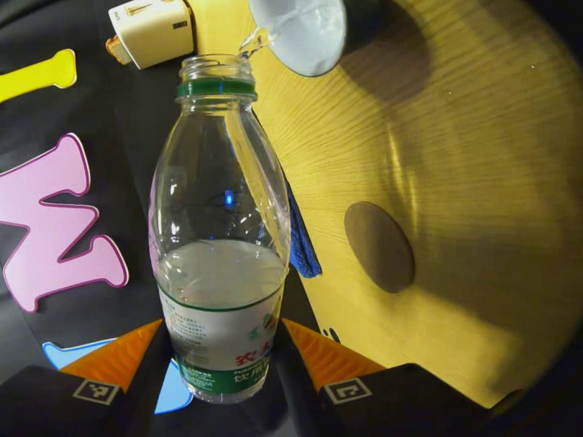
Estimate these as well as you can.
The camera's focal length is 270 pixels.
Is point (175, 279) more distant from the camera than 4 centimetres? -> yes
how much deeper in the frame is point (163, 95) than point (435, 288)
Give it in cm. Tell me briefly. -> Around 30.4 centimetres, I think.
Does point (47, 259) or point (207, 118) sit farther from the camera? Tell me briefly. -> Point (47, 259), by depth.
